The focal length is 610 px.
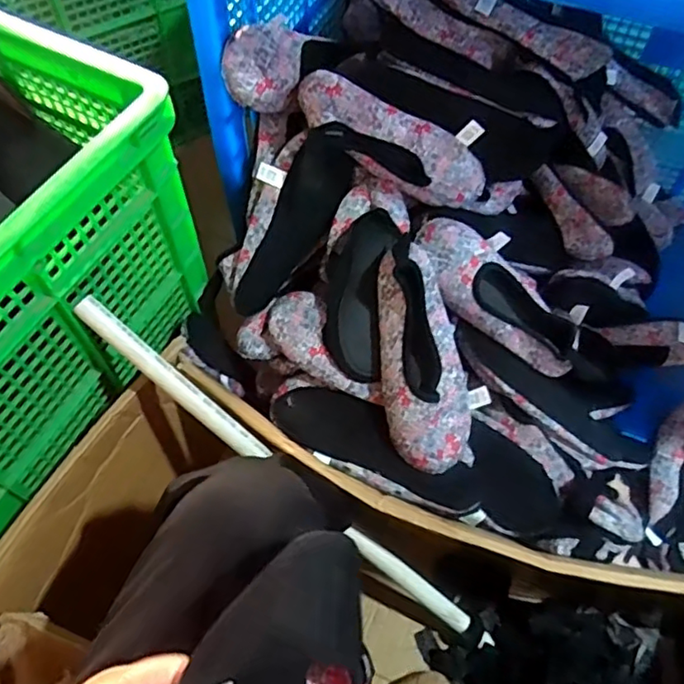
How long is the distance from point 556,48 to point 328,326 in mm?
492

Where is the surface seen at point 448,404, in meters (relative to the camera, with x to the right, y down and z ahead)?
(0.122, 0.071, 0.692)

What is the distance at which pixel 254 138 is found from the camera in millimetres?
790

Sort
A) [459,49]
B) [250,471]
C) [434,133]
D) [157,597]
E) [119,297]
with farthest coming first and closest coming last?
1. [459,49]
2. [434,133]
3. [119,297]
4. [250,471]
5. [157,597]

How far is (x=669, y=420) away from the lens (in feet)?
3.046

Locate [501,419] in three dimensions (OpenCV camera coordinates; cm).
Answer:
(20.9, 10.1, 79.7)

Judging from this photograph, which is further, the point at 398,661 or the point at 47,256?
the point at 398,661

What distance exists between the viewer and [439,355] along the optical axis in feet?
2.262

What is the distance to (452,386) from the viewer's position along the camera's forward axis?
69.4 centimetres

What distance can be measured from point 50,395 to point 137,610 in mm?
307

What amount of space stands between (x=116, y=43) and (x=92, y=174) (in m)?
0.660

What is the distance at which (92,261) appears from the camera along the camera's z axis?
61.3 centimetres

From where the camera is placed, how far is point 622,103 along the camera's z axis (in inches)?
39.22

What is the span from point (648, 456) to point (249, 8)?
82.7cm

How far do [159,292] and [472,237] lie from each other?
0.389m

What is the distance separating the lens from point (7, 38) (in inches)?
25.61

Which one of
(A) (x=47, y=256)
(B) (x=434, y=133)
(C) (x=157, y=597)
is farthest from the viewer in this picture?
(B) (x=434, y=133)

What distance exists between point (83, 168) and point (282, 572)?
1.281 ft

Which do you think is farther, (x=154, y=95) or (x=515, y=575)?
(x=515, y=575)

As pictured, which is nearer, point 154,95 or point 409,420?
point 154,95

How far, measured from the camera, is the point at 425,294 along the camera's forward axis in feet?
2.252

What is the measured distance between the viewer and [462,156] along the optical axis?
2.513 feet

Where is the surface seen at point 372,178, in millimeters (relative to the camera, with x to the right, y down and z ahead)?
(39, -214, 795)
